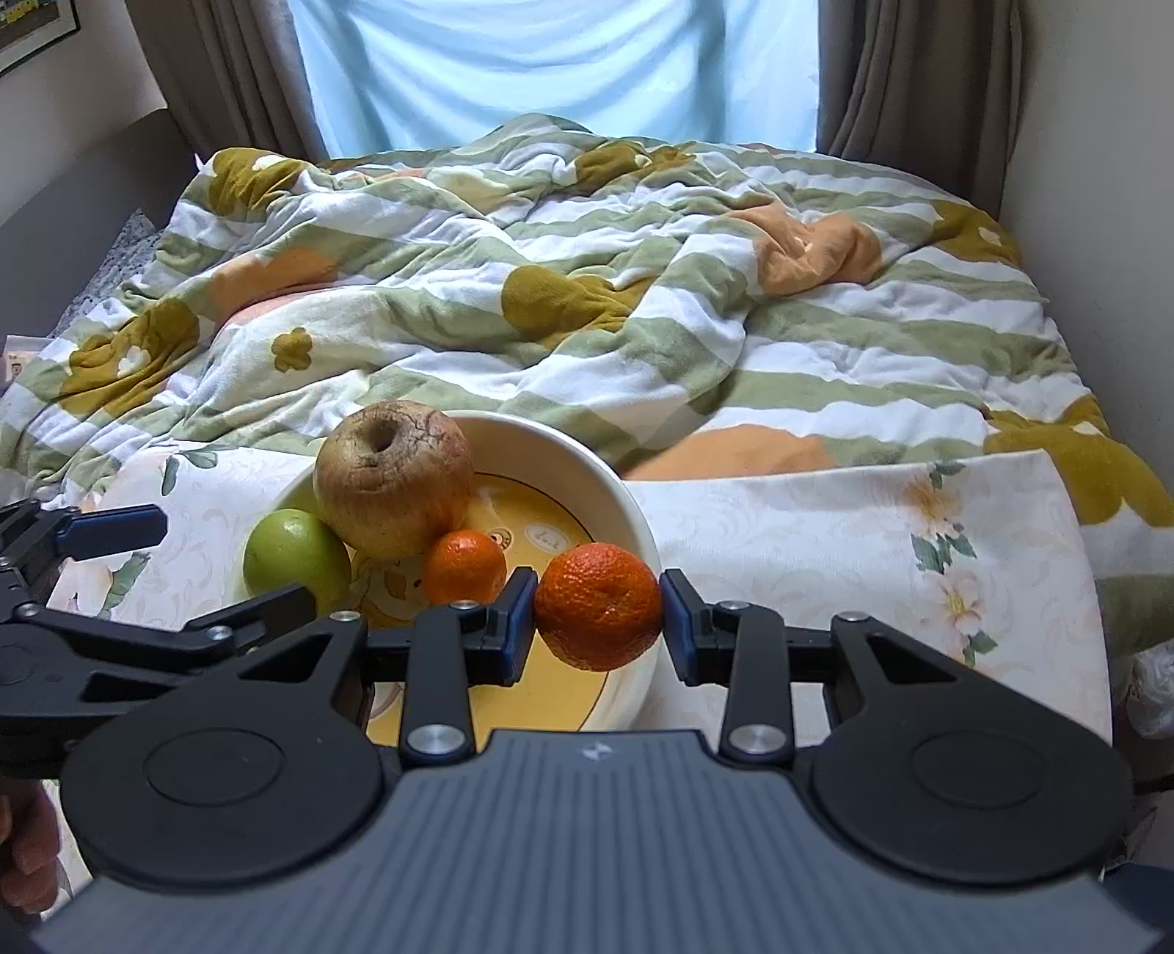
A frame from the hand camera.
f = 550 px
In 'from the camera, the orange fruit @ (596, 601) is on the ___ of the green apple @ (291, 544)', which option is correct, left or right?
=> right
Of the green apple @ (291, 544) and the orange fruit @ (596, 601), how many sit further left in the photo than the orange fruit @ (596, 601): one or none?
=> one
